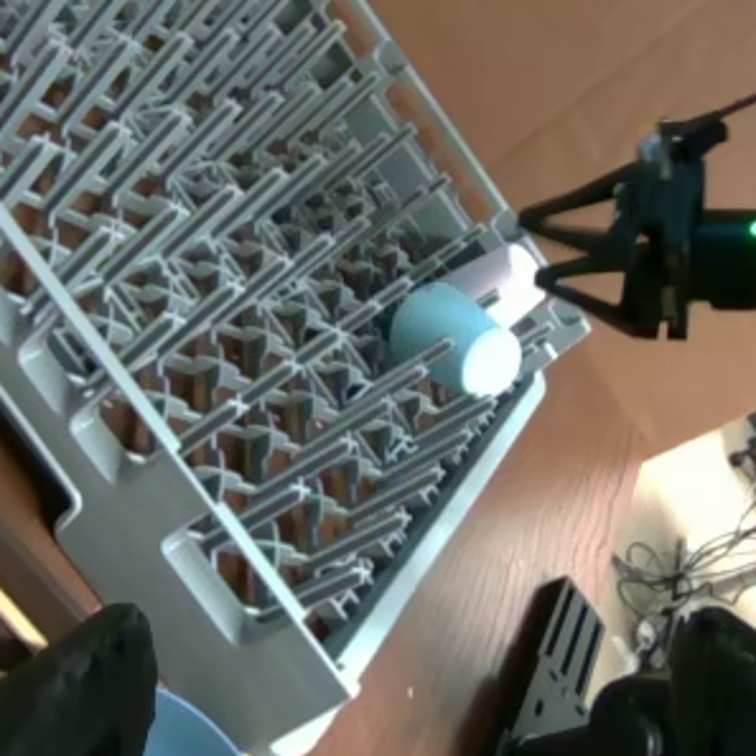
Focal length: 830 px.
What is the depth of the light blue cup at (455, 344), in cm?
62.7
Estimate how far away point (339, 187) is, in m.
0.728
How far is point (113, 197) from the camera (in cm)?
51.7
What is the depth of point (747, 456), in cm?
387.0
